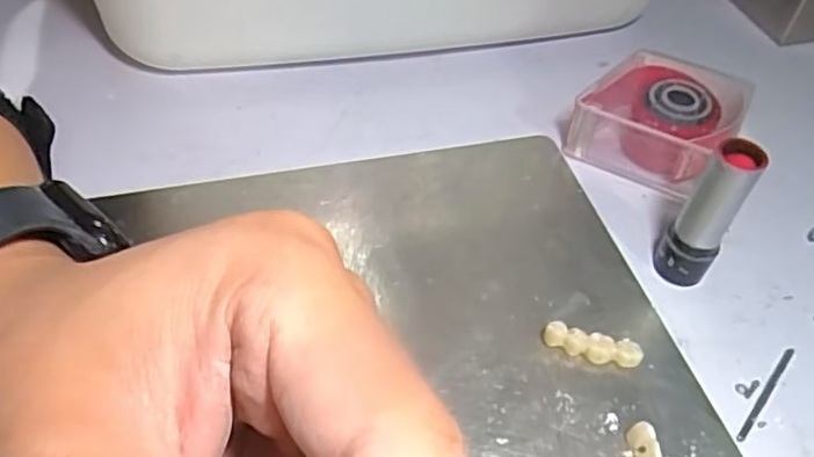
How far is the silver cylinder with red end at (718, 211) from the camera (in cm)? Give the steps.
Edges: (757, 143), (665, 279)
Physical size: about 5.7 cm
Size in the image = sqrt((757 - 665)^2 + (279 - 143)^2) = 164 px
Focal length: about 690 px
Distance from the camera = focal length * physical size / size in the image = 690 * 5.7 / 164 = 24.0 cm
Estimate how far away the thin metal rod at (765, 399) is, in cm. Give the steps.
Edges: (791, 348), (738, 442)
Physical size: about 3.6 cm
Size in the image = sqrt((791 - 738)^2 + (442 - 348)^2) = 108 px
Distance from the camera = focal length * physical size / size in the image = 690 * 3.6 / 108 = 23.0 cm
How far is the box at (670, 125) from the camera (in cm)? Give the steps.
Edges: (596, 81), (736, 136)
Physical size: about 6.5 cm
Size in the image = sqrt((736 - 596)^2 + (136 - 81)^2) = 150 px
Distance from the camera = focal length * physical size / size in the image = 690 * 6.5 / 150 = 29.9 cm
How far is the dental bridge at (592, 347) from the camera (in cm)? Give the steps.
Edges: (542, 333), (643, 359)
Physical size: about 3.5 cm
Size in the image = sqrt((643 - 542)^2 + (359 - 333)^2) = 104 px
Distance from the camera = focal length * physical size / size in the image = 690 * 3.5 / 104 = 23.2 cm
